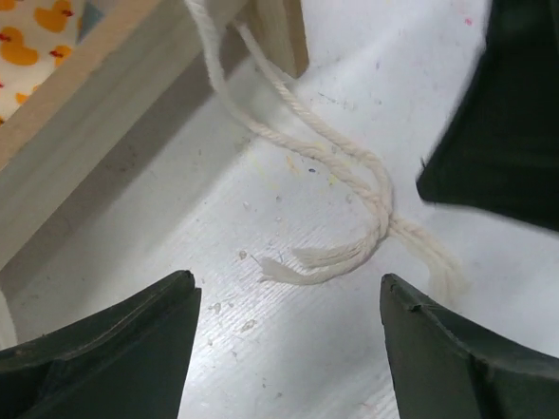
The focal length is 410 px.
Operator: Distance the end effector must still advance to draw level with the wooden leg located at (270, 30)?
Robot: About 16.5 centimetres.
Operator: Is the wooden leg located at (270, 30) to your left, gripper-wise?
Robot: Yes.
